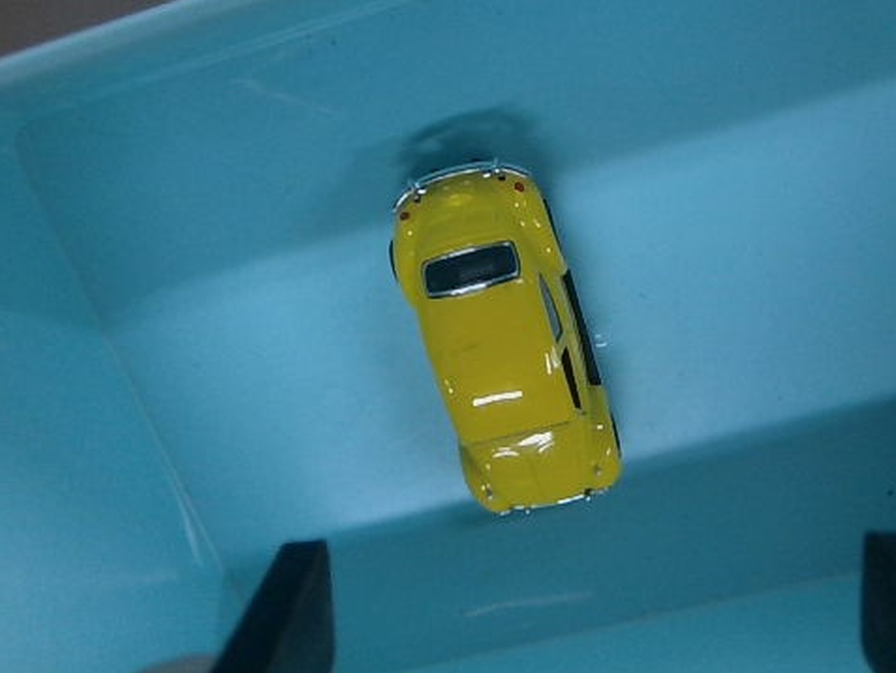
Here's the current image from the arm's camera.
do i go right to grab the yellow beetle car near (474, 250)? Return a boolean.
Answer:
false
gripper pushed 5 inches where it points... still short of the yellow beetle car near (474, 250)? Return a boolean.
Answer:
false
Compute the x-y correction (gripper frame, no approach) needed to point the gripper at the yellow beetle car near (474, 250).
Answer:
1.0 inches left / 1.9 inches up
